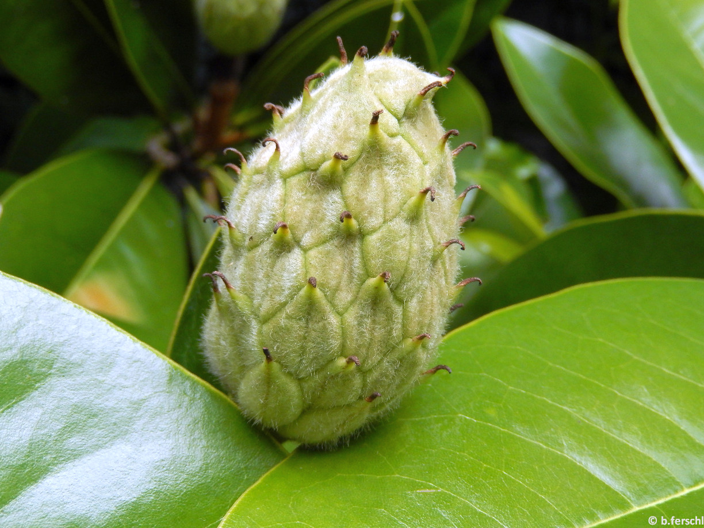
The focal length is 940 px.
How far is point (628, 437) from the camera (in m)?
0.175
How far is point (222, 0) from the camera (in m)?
0.238
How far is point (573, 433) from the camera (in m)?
0.174
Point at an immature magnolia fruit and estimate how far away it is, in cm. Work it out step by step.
Location: (339, 255)
Edges: (291, 437), (395, 35)
Apparent size = sqrt((395 - 291)^2 + (437 - 35)^2) = 415 px
Actual size ≈ 7.2 cm
Distance from the camera = focal length * actual size / apparent size = 940 * 7.2 / 415 = 16.3 cm
